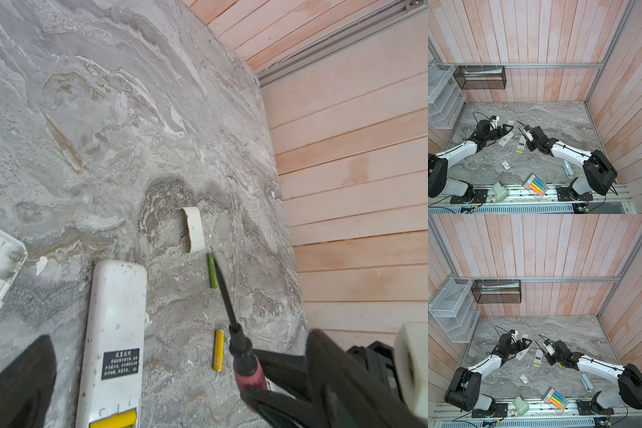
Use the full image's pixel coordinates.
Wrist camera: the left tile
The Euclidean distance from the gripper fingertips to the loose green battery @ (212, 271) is 28.6 centimeters.
